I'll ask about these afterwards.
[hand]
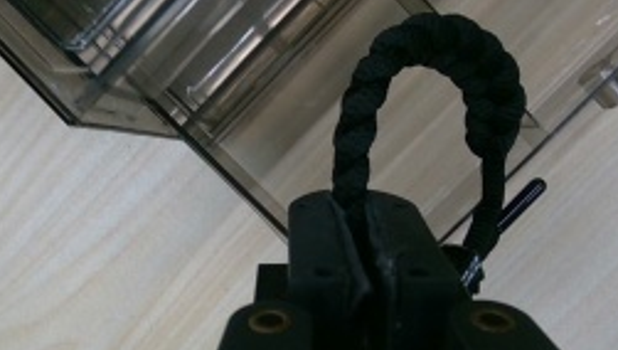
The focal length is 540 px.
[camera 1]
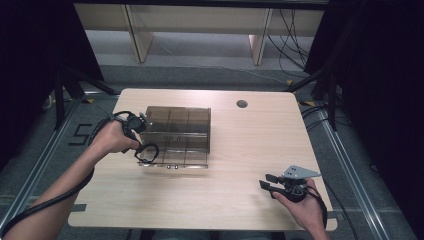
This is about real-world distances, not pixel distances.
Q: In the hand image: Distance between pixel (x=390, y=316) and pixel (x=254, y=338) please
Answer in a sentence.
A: The 3D distance between pixel (x=390, y=316) and pixel (x=254, y=338) comes to 21 millimetres.
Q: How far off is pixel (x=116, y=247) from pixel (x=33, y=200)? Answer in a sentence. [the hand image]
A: A straight line from pixel (x=33, y=200) to pixel (x=116, y=247) would be 38 millimetres long.
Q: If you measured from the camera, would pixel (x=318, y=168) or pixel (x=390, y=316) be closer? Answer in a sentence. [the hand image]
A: Between pixel (x=318, y=168) and pixel (x=390, y=316), the one closer to the camera is pixel (x=390, y=316).
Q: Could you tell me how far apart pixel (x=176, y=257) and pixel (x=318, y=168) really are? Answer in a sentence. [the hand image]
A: The straight-line distance between pixel (x=176, y=257) and pixel (x=318, y=168) is 66 millimetres.
